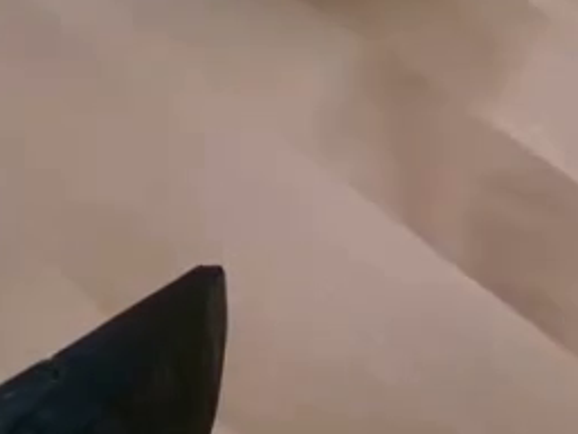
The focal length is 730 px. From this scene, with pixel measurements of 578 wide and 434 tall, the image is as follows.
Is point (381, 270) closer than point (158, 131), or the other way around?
point (381, 270)

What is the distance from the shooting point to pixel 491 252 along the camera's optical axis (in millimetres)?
250

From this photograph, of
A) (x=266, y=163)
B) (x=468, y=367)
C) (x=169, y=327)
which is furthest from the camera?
(x=266, y=163)

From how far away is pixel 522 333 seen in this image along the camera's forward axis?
0.242m

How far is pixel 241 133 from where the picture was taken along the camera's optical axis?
0.283 m

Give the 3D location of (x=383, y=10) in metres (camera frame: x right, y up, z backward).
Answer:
(0.037, 0.080, -0.278)

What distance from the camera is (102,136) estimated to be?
29.9cm

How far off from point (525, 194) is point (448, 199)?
0.027 metres

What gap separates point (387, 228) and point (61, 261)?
127 millimetres

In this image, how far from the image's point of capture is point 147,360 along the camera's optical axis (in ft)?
0.251

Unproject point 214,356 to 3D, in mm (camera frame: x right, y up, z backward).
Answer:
(-10, -18, -100)

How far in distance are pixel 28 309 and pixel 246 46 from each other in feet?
0.434

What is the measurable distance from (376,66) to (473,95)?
0.038 m

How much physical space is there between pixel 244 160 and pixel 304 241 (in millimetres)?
40

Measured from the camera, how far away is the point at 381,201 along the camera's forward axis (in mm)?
264

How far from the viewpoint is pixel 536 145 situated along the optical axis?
0.829 ft

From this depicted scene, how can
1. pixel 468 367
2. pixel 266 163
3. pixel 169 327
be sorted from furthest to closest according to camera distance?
1. pixel 266 163
2. pixel 468 367
3. pixel 169 327

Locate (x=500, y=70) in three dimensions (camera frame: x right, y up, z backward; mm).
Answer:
(78, 54, -261)

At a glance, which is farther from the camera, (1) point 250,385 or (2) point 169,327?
(1) point 250,385

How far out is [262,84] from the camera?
0.936 feet

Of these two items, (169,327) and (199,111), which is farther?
(199,111)

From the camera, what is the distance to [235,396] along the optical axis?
26.3cm

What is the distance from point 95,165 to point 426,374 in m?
0.151
